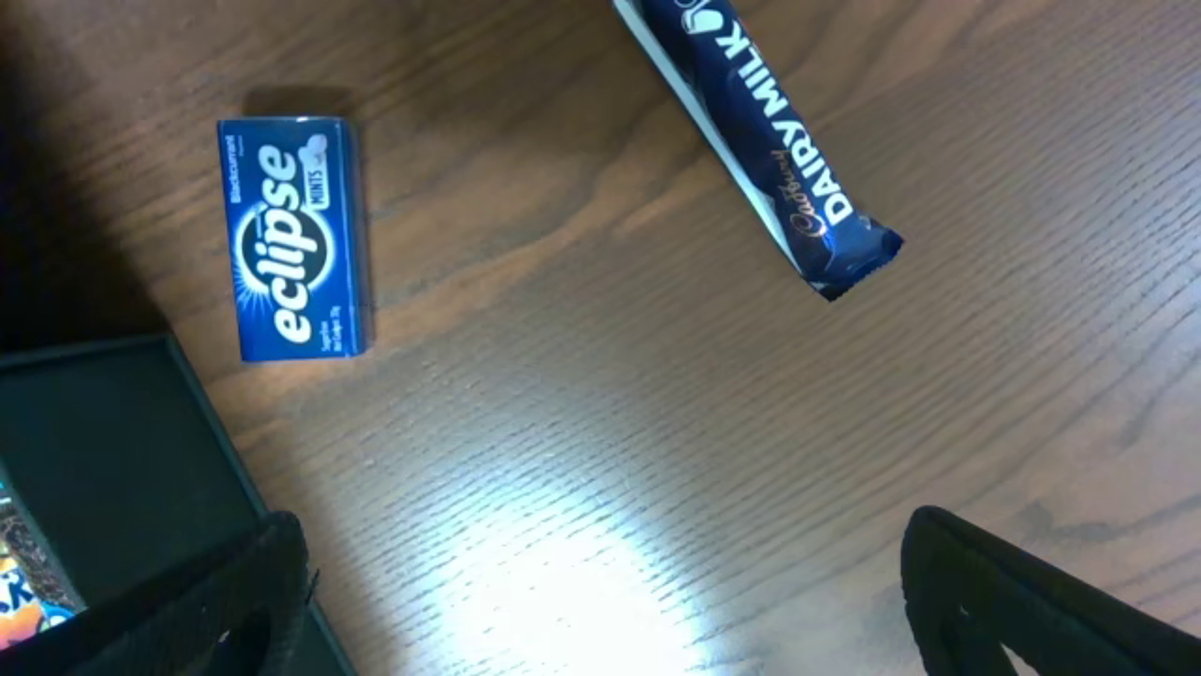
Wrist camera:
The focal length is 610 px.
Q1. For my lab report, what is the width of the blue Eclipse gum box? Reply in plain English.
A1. Width-wise, the blue Eclipse gum box comes in at 4.0 centimeters.

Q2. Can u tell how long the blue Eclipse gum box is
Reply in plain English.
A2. Based on the photo, the length of the blue Eclipse gum box is estimated at 7.6 centimeters.

